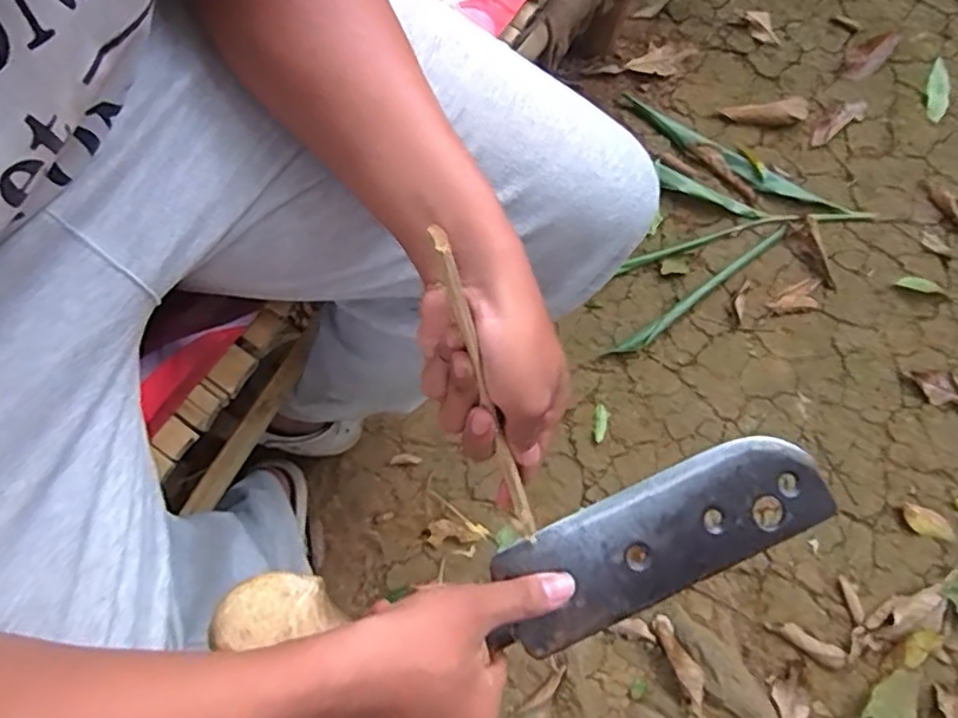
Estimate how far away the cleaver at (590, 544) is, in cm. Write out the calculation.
Edges: (220, 650), (823, 477)
Actual span ≈ 38.0 cm
Span in the image = √((823 − 220)² + (650 − 477)²) = 627 px
Focal length ≈ 660 px
Depth = focal length × actual span / span in the image = 660 × 38.0 / 627 = 40.0 cm
